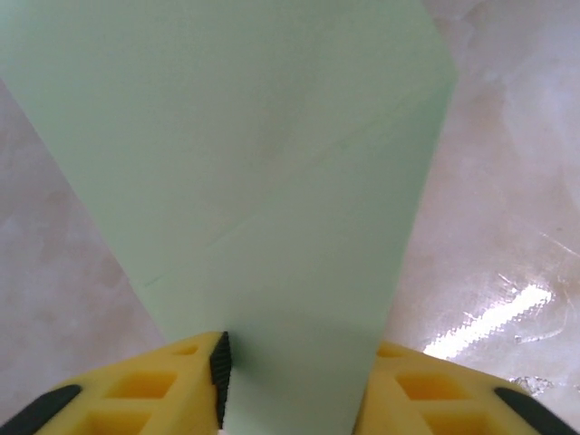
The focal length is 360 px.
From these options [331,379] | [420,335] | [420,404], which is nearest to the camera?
[420,404]

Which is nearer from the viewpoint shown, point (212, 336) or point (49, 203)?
point (212, 336)

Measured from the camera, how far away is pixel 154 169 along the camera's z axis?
0.110m

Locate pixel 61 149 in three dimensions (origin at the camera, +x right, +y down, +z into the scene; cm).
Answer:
(-7.5, -2.4, 12.0)

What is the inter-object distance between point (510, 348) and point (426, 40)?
3.58 inches

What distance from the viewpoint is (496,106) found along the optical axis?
100mm

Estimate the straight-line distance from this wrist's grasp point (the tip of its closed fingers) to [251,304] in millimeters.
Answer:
16

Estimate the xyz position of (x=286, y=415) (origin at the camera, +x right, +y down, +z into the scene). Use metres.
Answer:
(0.001, 0.050, 0.092)

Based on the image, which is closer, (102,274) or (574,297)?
(574,297)

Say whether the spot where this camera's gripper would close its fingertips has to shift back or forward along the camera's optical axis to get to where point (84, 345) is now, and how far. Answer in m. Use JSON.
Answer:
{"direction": "forward", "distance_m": 0.030}

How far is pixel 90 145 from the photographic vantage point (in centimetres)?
11.5

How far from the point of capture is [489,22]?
99 millimetres

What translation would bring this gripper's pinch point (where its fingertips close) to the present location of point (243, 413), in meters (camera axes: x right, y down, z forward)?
(-0.012, 0.019, 0.004)

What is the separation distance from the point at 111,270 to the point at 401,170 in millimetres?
99

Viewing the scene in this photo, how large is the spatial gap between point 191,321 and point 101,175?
0.056m

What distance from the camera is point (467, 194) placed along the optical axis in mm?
103

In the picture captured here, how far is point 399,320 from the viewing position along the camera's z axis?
0.352ft

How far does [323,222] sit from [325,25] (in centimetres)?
5.2

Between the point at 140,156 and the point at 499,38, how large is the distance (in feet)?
0.363

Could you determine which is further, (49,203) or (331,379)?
(49,203)

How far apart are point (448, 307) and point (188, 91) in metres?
0.099

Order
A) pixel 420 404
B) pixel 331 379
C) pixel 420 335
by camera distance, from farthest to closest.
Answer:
pixel 420 335, pixel 331 379, pixel 420 404

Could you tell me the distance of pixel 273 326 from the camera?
0.306 feet

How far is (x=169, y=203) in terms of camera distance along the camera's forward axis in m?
0.109

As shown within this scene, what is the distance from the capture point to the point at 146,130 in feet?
0.357

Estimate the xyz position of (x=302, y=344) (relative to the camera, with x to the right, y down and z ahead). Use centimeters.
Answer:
(0.5, 3.1, 8.8)

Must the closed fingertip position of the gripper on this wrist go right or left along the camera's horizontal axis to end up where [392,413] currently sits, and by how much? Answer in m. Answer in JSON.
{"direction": "right", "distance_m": 0.017}
